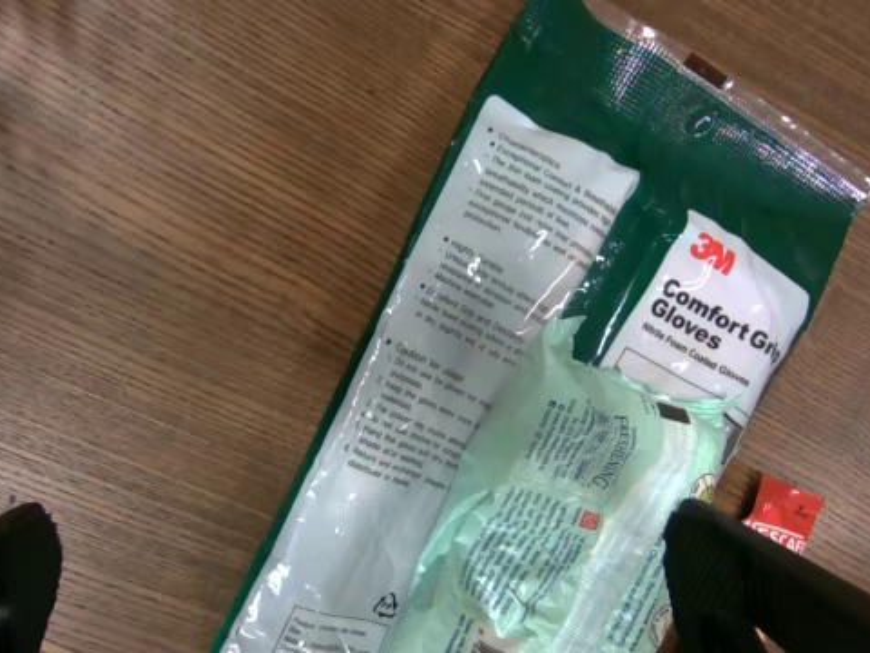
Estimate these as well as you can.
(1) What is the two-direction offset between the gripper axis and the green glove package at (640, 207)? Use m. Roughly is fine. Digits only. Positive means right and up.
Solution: +0.08, +0.03
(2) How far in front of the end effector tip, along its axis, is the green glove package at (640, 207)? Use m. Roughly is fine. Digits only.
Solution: 0.11
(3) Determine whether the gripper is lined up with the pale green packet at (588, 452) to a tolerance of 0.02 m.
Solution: no
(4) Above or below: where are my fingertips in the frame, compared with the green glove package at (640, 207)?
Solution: below
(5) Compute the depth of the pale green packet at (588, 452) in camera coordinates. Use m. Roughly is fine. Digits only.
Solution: 0.15
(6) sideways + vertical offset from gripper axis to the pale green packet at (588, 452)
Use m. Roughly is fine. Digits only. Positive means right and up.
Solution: +0.06, -0.02
